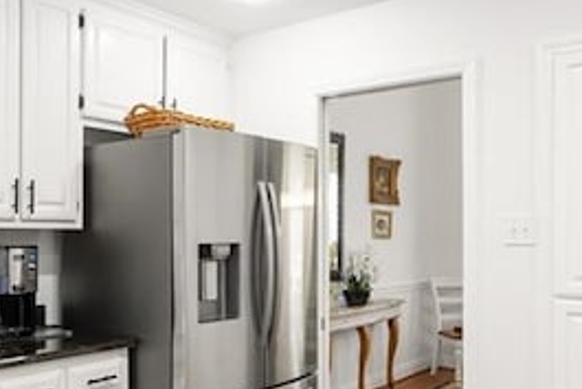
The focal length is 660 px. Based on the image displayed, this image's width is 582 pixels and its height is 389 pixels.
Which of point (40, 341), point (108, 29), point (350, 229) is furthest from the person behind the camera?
point (350, 229)

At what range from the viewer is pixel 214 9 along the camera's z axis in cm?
344

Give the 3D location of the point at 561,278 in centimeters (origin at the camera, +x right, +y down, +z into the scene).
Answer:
(111, 35, 281)

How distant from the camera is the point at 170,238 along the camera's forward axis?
273 cm

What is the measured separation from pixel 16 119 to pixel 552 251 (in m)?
2.33

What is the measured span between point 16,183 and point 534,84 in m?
2.25

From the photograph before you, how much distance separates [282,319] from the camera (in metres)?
3.19

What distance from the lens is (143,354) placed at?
9.24 ft

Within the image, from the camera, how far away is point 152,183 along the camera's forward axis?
2.82 metres

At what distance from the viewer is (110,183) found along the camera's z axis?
2975 mm

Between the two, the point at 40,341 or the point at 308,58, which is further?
the point at 308,58

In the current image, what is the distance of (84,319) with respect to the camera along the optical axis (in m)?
3.05

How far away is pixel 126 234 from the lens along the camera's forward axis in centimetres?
290

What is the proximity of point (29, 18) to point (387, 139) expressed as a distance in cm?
405

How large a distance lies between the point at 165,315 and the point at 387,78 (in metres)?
1.59

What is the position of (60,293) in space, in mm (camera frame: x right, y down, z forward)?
(-1148, 492, 3192)

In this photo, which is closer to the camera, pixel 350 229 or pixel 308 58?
pixel 308 58

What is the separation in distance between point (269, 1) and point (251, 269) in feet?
4.40

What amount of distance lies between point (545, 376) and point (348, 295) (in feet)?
8.43

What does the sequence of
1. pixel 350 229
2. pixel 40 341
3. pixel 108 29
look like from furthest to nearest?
1. pixel 350 229
2. pixel 108 29
3. pixel 40 341

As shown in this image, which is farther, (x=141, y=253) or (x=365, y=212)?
(x=365, y=212)

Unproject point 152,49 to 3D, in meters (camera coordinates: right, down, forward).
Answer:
(-0.73, -0.75, 3.41)

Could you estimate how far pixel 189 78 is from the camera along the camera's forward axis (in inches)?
143
